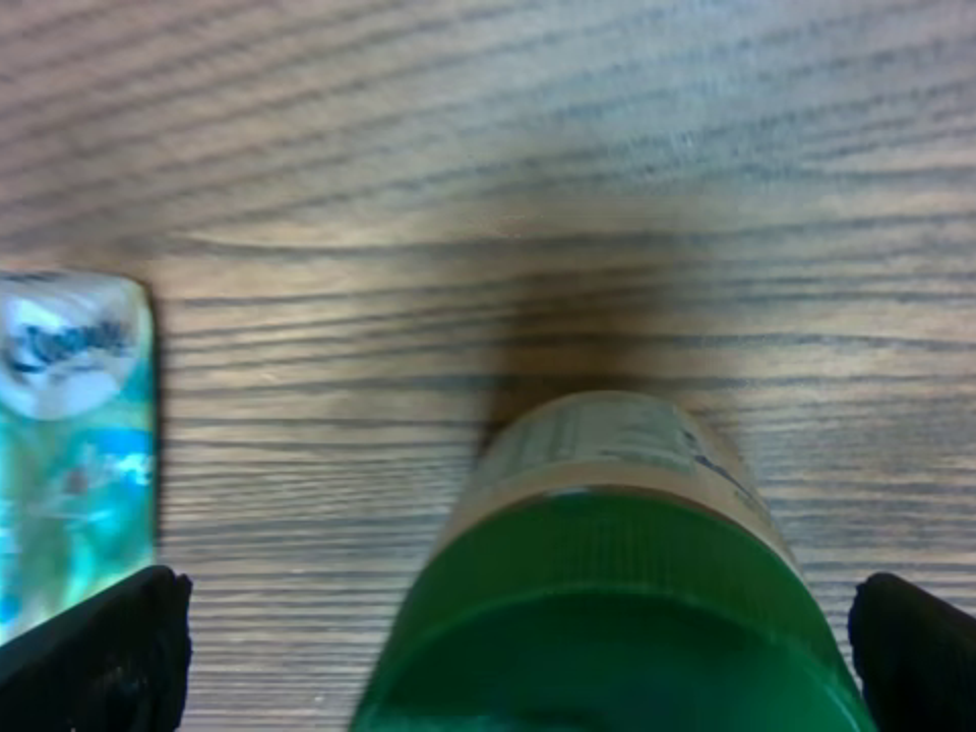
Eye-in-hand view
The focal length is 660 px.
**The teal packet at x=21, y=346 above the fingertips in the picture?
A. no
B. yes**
B. yes

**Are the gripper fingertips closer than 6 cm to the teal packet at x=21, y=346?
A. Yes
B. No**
B. No

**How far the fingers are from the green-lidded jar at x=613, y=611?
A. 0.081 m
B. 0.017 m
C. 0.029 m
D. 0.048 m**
C. 0.029 m

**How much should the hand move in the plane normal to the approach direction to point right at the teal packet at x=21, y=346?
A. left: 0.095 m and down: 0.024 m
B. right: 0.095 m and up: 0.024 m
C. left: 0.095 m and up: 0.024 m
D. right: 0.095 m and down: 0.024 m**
C. left: 0.095 m and up: 0.024 m

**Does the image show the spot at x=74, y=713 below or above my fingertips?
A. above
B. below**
B. below

